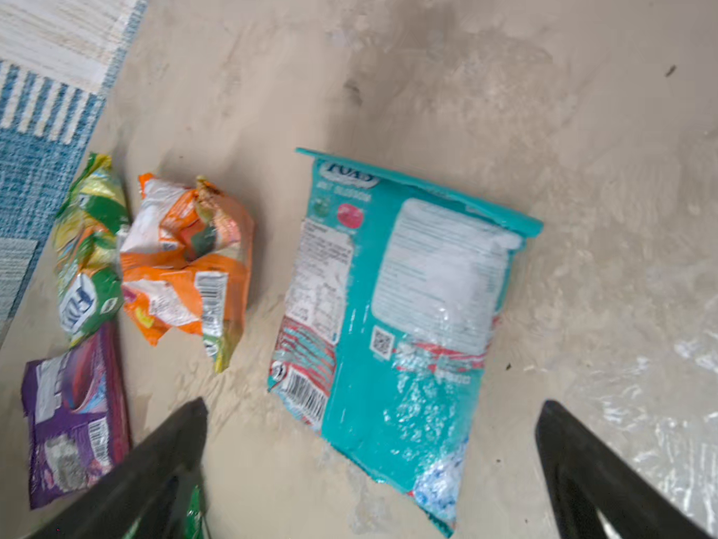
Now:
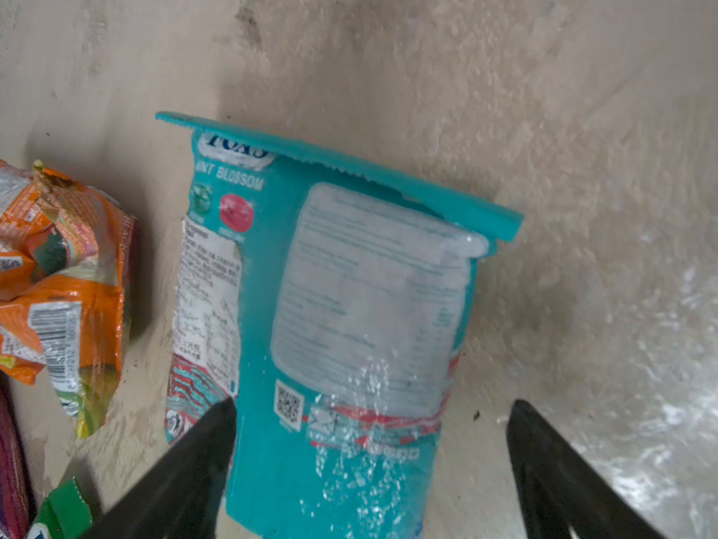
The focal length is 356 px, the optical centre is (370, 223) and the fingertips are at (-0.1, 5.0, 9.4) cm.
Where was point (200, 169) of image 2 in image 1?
[321, 186]
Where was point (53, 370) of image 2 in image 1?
[206, 319]
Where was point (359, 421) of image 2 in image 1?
[431, 353]
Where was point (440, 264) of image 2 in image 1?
[490, 251]
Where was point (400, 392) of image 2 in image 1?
[460, 334]
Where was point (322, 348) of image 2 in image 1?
[409, 303]
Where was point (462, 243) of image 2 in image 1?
[504, 238]
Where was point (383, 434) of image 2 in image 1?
[446, 363]
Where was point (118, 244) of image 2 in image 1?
[248, 237]
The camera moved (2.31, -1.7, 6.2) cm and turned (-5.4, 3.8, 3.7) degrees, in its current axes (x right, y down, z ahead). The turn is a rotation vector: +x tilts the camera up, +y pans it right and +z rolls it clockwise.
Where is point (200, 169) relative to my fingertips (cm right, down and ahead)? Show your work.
Match in image 1: (321, 186)
Lens distortion: small
Without the rotation = (321, 186) rotated by (5.4, -3.8, -3.7) degrees = (292, 155)
Disparity in x = 292 - 200 = 92 px
Pixels from centre = 292 - 370 = -78 px
Depth = (focal length * move right - pixels from centre * move ahead) / disparity = (356 * 2.31 - (-78) * 6.2) / 92 = (822.36 - (-483.6)) / 92 = 1305.96 / 92 = 14.2 cm
Right of the camera ~ -6.8 cm
Down from the camera ~ -2.0 cm
From the fingertips = (right, down, depth) - fingertips = (-6.8, -2.0, 14.2) - (-0.1, 5.0, 9.4) = (-6.7, -7.0, 4.8) cm
Is that point where the fingertips would close? no
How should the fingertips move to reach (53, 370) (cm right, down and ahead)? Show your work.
Match in image 1: (206, 319)
Lens distortion: small
Without the rotation = (206, 319) rotated by (5.4, -3.8, -3.7) degrees = (186, 297)
Disparity in x = 186 - 53 = 133 px
Pixels from centre = 186 - 370 = -184 px
Depth = (focal length * move right - pixels from centre * move ahead) / disparity = (356 * 2.31 - (-184) * 6.2) / 133 = (822.36 - (-1140.8)) / 133 = 1963.16 / 133 = 14.8 cm
Right of the camera ~ -13.2 cm
Down from the camera ~ 5.7 cm
From the fingertips = (right, down, depth) - fingertips = (-13.2, 5.7, 14.8) - (-0.1, 5.0, 9.4) = (-13.1, 0.7, 5.4) cm
Is that point where the fingertips would close? no
